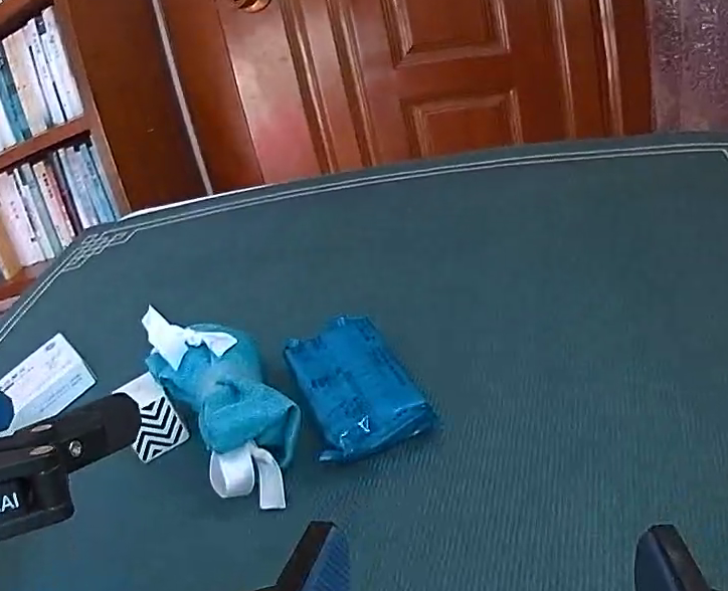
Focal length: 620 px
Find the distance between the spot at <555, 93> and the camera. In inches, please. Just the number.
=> 37.1
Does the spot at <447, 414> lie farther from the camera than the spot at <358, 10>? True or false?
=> False
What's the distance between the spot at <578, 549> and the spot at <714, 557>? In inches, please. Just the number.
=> 1.9
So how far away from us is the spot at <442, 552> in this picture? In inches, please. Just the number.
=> 8.1
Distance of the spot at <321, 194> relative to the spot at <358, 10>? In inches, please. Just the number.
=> 22.2
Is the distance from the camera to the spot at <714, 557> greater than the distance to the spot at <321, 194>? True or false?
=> False
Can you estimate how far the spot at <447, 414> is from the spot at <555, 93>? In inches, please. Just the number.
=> 32.3
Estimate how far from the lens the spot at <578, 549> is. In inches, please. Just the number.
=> 7.5
